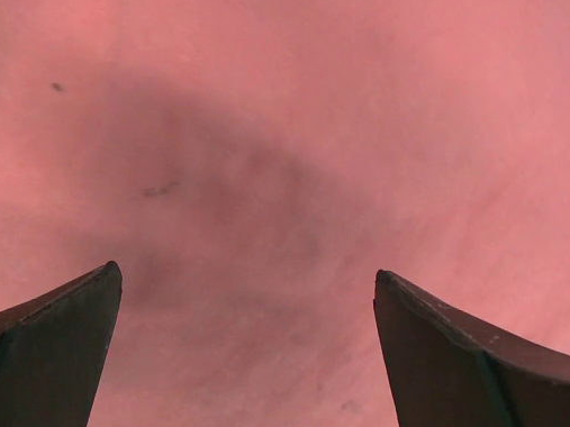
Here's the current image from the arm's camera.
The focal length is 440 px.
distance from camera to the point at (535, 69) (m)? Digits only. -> 0.236
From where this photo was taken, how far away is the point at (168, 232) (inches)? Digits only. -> 7.6
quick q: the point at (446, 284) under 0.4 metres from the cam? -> Yes
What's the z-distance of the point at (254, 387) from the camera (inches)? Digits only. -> 9.2
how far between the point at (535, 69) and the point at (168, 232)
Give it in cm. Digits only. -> 20.6
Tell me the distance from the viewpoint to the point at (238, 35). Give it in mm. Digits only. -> 180
